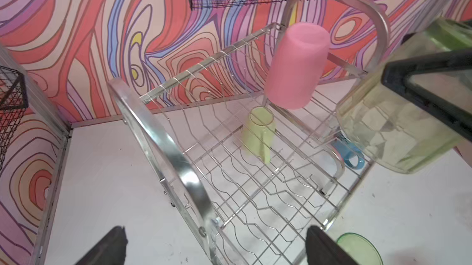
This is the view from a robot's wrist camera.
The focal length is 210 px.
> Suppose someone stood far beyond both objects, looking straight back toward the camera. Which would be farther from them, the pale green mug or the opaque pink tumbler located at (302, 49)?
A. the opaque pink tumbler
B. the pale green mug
A.
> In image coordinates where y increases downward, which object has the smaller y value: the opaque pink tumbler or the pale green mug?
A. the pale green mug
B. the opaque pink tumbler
B.
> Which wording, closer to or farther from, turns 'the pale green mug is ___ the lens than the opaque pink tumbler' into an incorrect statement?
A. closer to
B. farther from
A.
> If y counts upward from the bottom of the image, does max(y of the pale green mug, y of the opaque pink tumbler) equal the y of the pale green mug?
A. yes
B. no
B.
